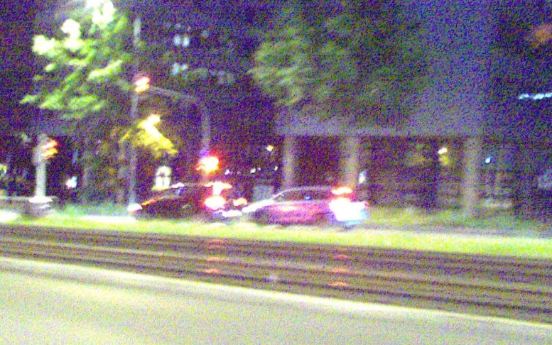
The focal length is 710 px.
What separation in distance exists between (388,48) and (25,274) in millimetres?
21715

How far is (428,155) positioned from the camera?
159 feet

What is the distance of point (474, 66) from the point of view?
132 feet

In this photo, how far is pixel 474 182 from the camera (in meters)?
40.8

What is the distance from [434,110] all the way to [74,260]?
108ft

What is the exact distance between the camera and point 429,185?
4866cm

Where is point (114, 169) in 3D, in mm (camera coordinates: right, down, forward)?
(-9272, -175, 39922)

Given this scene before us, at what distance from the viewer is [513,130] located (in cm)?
4350

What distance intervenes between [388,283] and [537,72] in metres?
39.8

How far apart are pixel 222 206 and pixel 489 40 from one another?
23.4m

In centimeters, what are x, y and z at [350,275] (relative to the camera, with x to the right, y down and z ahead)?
(103, 143, 1033)

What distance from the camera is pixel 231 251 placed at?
14026mm

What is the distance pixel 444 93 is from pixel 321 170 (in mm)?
17643

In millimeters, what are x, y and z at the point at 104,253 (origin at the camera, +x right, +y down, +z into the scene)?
(-3283, 1517, 13264)

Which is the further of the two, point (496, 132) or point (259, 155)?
point (259, 155)

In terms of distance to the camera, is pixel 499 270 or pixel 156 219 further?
pixel 156 219

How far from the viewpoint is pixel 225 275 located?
380 inches

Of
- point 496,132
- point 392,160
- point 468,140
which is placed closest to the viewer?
point 496,132

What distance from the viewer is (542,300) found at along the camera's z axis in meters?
8.87

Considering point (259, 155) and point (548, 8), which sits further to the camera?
point (259, 155)

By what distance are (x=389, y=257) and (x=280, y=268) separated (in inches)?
138

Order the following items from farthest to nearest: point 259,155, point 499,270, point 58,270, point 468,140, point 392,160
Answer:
point 259,155
point 392,160
point 468,140
point 499,270
point 58,270

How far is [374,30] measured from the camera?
29.3 m
